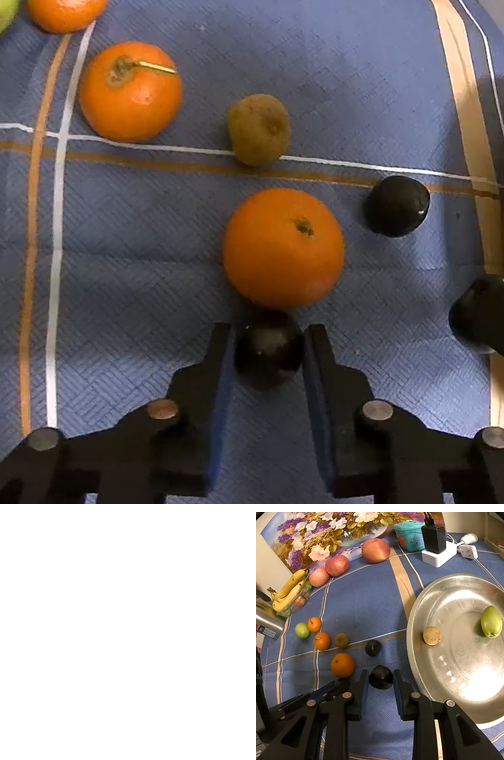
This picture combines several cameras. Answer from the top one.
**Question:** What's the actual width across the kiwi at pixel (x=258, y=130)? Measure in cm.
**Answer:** 2.4 centimeters.

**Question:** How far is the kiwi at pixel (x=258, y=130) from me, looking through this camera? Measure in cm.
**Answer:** 13.6 centimeters.

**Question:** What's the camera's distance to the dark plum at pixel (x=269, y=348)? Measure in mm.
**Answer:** 118 millimeters.

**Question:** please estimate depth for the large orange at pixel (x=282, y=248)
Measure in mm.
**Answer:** 115 millimeters.

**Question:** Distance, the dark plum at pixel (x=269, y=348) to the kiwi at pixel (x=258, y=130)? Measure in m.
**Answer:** 0.075 meters.

